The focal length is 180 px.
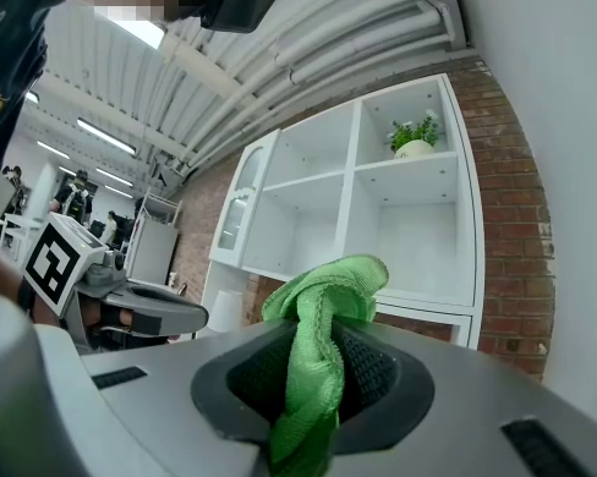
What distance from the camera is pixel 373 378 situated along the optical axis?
0.224 feet

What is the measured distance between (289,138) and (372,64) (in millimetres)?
753

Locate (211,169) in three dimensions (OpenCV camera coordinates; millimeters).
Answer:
(-1281, -978, 2460)

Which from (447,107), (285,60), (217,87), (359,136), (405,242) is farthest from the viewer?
(217,87)

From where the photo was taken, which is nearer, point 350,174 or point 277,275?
point 350,174

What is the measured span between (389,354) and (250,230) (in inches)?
26.99

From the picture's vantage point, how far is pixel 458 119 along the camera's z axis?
0.946 ft

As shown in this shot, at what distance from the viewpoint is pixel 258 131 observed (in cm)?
169.5

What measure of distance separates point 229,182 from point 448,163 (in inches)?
73.08

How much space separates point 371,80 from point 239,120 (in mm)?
1203

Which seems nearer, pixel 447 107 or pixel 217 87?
pixel 447 107

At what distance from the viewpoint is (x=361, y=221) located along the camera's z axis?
1.596 ft

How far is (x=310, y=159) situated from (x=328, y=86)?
682mm

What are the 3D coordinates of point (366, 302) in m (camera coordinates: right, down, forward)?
(0.040, 0.039, 0.103)

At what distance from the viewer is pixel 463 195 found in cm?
28.1

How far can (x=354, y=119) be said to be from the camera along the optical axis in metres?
0.504

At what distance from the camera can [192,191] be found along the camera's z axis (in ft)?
9.172

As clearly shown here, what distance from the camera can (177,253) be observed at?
237.2 centimetres

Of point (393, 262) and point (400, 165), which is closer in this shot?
point (400, 165)

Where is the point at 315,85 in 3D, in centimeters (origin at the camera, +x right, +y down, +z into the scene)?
(9.1, -107.1, 104.1)

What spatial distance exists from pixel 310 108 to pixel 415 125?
1153 millimetres

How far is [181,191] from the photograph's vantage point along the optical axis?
11.476 ft

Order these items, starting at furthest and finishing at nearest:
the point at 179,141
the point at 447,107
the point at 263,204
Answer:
the point at 179,141, the point at 263,204, the point at 447,107
